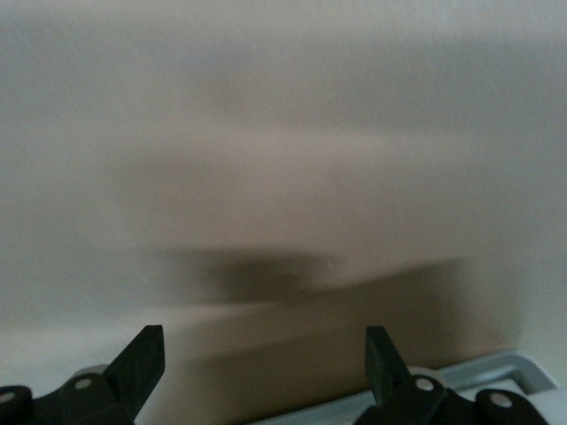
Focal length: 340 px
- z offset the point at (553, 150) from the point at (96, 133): 3 cm
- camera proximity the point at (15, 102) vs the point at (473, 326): The point at (15, 102)
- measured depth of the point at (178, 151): 14 cm
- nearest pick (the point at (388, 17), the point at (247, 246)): The point at (388, 17)
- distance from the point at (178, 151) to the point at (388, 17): 10 cm
